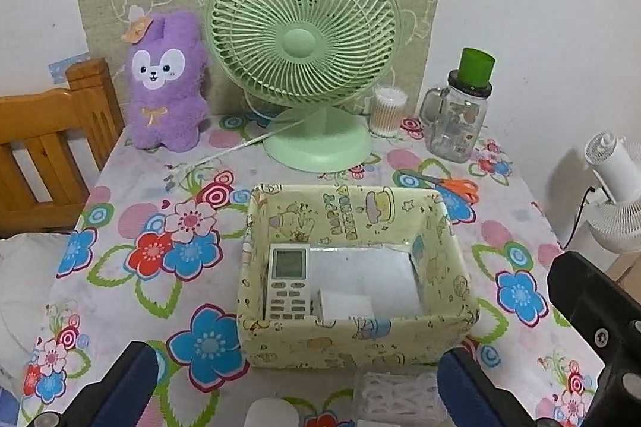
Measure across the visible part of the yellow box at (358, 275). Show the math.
Real size ~ 17.3 cm
Edges: (357, 365), (360, 186)
Size in the image = sqrt((360 - 357)**2 + (365 - 186)**2) = 179 px
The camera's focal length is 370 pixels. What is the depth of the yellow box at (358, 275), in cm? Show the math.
Depth = focal length * real size / size in the image = 370 * 17.3 / 179 = 35.8 cm
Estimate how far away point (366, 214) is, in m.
0.377
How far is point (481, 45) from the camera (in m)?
0.527
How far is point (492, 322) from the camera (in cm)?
36.7
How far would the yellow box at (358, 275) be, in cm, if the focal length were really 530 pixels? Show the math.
Depth = focal length * real size / size in the image = 530 * 17.3 / 179 = 51.2 cm
